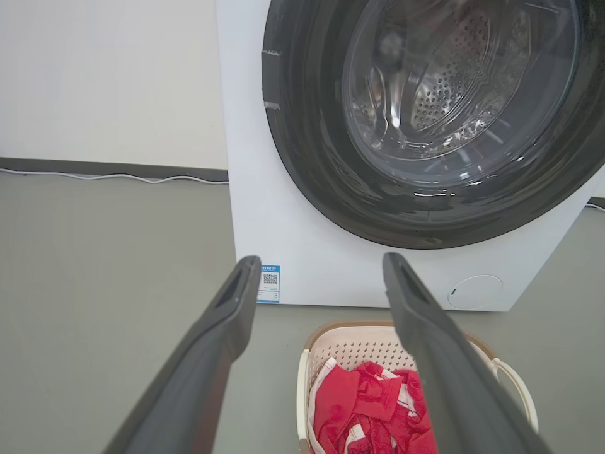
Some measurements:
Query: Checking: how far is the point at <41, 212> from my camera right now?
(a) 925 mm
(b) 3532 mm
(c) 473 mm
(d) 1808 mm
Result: a
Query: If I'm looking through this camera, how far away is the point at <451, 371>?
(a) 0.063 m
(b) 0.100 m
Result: a
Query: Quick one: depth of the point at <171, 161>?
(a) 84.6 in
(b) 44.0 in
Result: b
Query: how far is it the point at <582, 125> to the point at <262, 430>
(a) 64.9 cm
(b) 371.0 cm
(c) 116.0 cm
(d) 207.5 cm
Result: a
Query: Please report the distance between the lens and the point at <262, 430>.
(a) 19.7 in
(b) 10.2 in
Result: a
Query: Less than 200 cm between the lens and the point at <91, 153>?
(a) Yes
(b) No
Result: a
